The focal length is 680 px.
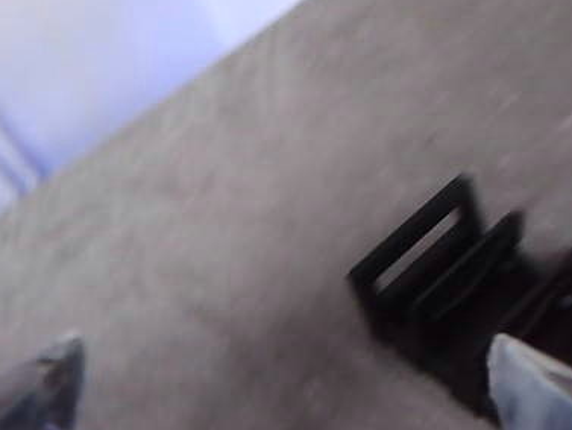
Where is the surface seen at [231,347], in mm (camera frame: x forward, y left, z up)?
(546, 44, -106)

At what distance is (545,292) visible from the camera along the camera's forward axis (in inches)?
17.23

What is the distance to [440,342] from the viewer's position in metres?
0.47

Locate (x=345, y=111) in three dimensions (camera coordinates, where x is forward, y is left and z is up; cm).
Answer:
(70.6, -6.1, 10.7)

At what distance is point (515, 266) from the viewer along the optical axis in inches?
19.56

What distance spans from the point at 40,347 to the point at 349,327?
11.13 inches

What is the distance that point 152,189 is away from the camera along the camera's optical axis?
0.72 metres

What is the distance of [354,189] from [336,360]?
0.18 metres

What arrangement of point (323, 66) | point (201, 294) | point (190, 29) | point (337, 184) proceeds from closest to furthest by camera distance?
point (201, 294)
point (337, 184)
point (323, 66)
point (190, 29)

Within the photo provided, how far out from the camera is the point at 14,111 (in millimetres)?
1249

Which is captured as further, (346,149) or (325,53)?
(325,53)

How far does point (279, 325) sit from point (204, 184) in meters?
0.21

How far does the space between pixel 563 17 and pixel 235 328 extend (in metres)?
0.46

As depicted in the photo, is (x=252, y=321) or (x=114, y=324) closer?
(x=252, y=321)

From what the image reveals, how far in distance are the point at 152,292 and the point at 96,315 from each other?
0.179 feet

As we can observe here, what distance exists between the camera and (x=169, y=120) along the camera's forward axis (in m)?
0.79

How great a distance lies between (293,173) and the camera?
2.177 ft

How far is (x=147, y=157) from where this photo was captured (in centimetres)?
75.8

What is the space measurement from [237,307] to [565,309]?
25.5cm

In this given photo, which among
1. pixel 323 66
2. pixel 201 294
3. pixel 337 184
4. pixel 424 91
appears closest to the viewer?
pixel 201 294

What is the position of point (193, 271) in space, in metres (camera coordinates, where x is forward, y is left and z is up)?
(0.617, 0.084, -0.051)

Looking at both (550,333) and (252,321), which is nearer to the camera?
(550,333)

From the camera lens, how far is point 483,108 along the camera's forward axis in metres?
0.64
